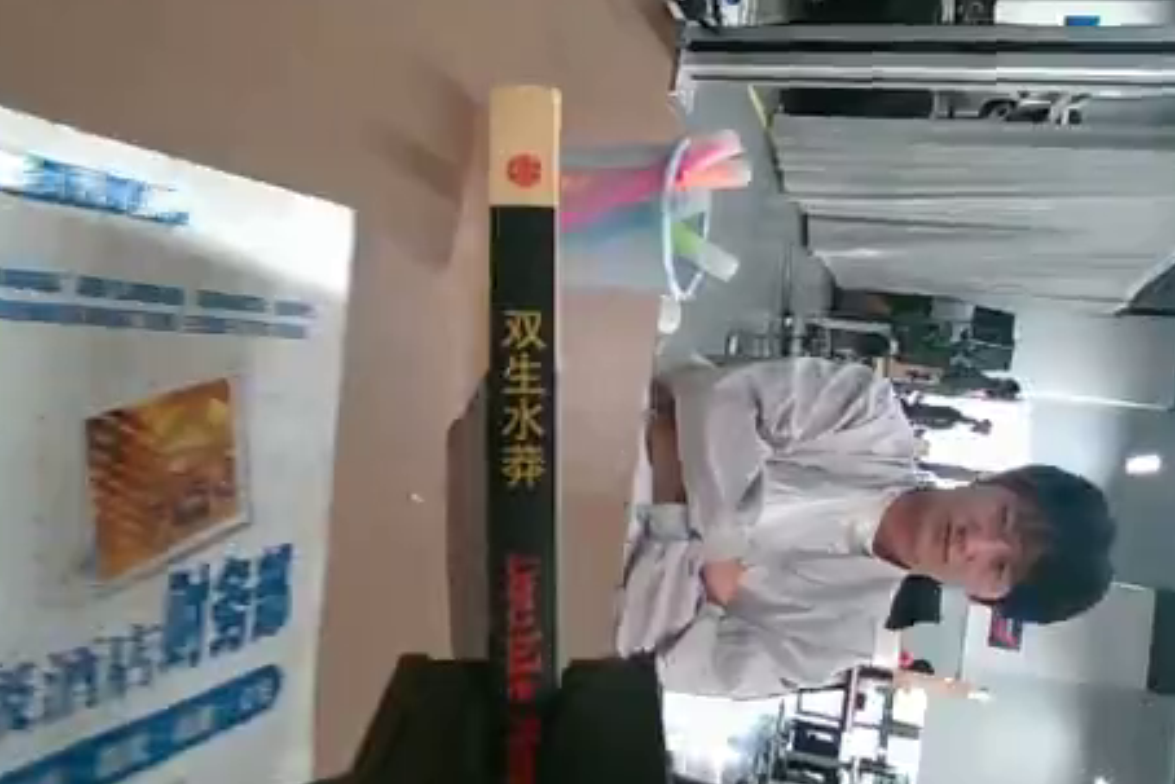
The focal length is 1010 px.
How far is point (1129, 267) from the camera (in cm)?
564.5
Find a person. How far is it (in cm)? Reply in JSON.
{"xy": [793, 508], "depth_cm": 132.6}
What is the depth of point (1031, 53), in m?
0.758
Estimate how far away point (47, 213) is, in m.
0.223
